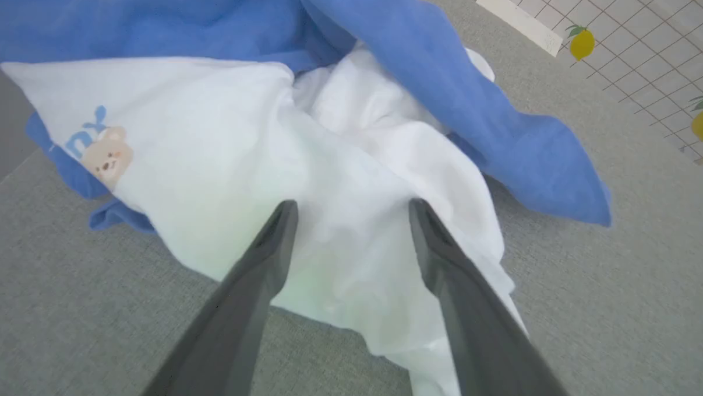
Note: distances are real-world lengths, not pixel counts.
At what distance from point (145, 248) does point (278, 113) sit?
0.11 m

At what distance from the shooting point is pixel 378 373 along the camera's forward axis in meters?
0.15

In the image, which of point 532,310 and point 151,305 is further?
point 532,310

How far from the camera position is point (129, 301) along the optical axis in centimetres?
14.7

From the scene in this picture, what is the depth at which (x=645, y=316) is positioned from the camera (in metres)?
0.19

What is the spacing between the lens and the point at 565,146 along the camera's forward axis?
0.15m

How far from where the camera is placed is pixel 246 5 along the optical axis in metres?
0.14

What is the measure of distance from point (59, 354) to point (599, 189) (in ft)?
0.96

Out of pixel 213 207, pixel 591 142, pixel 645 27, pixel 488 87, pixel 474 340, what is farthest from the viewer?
pixel 645 27

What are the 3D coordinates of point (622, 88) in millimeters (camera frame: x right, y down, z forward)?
(635, -256, 655)

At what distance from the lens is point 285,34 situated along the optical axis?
0.15 m

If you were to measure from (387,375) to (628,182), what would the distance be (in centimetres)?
24.7

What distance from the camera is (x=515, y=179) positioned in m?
0.15

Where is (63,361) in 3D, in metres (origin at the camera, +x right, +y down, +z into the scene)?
(-0.145, 0.083, 0.134)

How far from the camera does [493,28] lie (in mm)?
286

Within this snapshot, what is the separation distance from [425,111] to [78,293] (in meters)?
0.21

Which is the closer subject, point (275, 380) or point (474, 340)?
point (474, 340)
